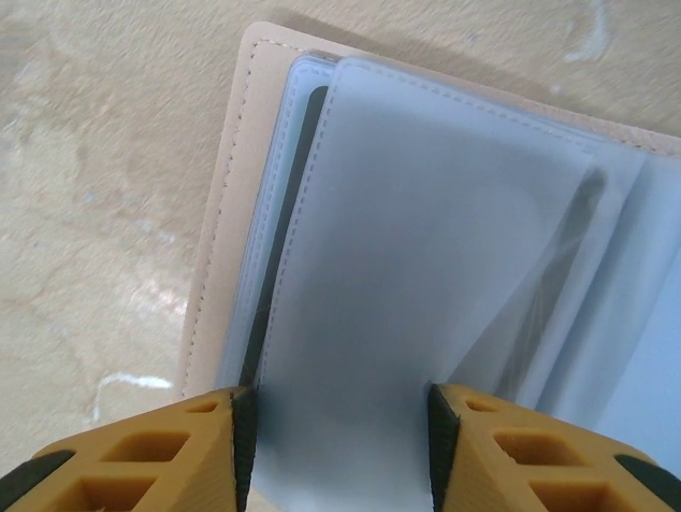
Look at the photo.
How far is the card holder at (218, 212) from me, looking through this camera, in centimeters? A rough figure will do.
10 centimeters.
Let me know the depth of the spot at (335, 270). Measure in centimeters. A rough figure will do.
9 centimeters.
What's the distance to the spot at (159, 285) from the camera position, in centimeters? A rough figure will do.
11 centimeters.
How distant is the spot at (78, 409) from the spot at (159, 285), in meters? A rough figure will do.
0.04 meters.
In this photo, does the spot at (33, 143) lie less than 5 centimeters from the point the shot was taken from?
No.
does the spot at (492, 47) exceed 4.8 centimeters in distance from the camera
Yes.
